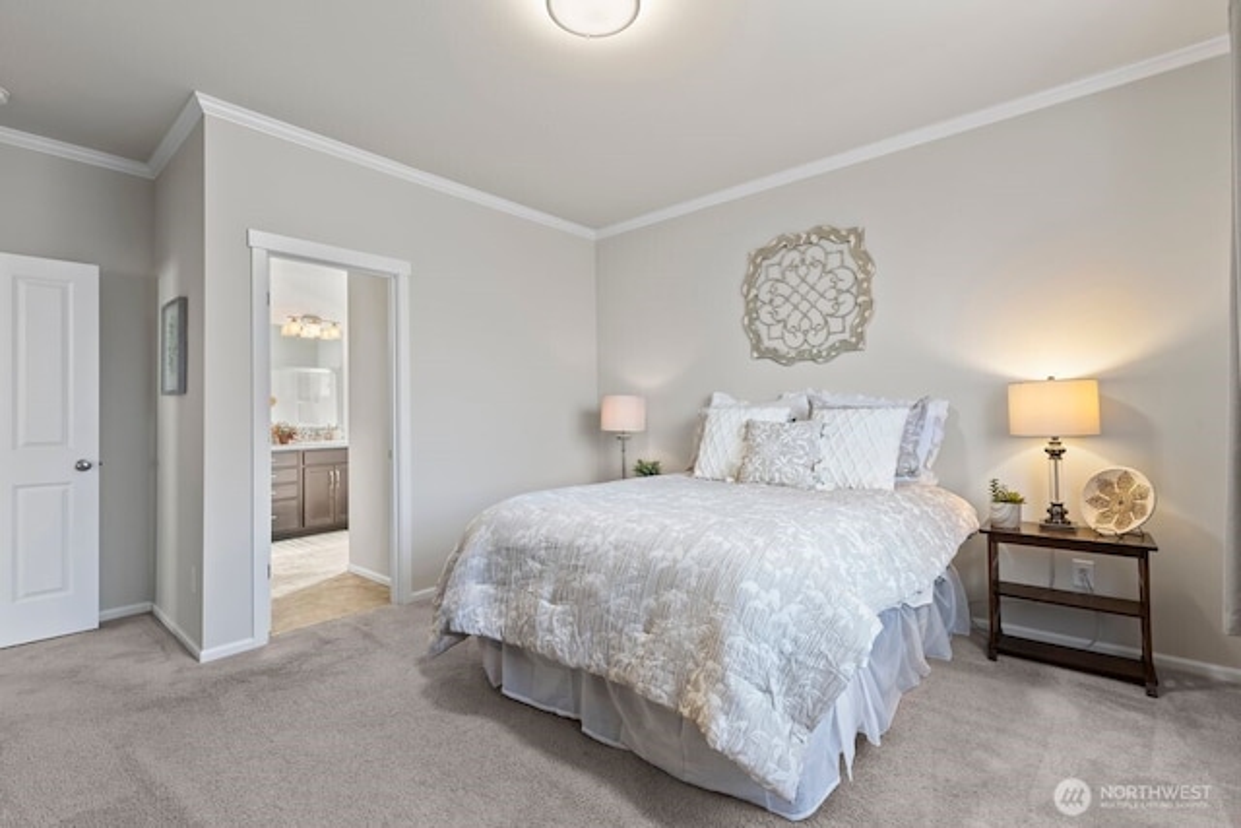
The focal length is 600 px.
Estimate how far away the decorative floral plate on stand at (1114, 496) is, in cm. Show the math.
Edges: (1082, 501), (1156, 501)
Physical span ≈ 31.5 cm
Apparent span = 1156 − 1082 = 74 px
Depth = focal length × physical span / apparent span = 600 × 31.5 / 74 = 255.4 cm
